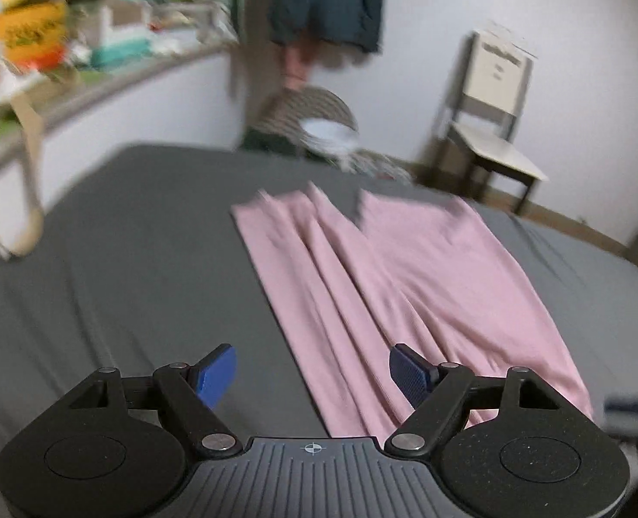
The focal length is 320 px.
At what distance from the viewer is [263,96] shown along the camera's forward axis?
1404 mm

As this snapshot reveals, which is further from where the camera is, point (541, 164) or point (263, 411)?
point (541, 164)

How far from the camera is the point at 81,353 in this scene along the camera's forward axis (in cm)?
23.9

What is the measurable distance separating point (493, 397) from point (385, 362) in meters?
0.225

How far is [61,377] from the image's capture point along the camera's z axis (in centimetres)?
21.5

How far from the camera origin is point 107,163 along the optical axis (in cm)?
47.7

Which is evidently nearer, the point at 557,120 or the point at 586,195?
the point at 557,120

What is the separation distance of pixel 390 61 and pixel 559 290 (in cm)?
130.3

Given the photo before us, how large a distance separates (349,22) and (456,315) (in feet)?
3.467

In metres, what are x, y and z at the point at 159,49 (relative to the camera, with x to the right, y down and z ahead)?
(-0.383, -0.520, 0.623)

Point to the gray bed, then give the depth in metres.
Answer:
[119, 253], 0.338 metres

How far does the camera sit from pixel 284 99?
4.794 feet

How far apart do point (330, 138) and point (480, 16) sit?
96.9cm

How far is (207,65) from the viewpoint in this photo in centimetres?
84.3

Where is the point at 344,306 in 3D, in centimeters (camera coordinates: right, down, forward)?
(2.7, 4.9, 34.2)

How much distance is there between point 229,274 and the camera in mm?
353

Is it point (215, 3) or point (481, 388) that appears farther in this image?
point (215, 3)

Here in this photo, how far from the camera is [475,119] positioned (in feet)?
4.649
